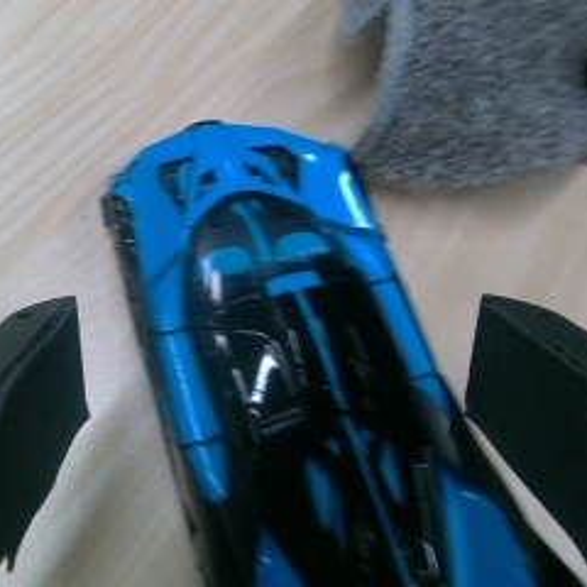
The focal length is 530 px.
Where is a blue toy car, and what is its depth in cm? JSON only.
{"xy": [343, 492], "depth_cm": 10.2}
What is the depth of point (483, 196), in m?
0.173
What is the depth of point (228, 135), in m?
0.143
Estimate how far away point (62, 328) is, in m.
0.083
